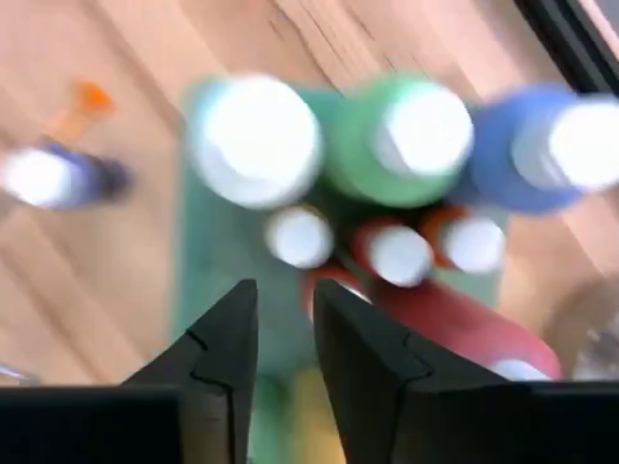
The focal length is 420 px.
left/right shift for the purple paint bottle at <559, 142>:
Right 0.08 m.
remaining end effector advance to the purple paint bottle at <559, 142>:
0.04 m.
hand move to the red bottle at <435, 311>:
Right 0.08 m, then down 0.05 m, then forward 0.08 m.
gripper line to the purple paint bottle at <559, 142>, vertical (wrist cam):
Up 0.04 m.
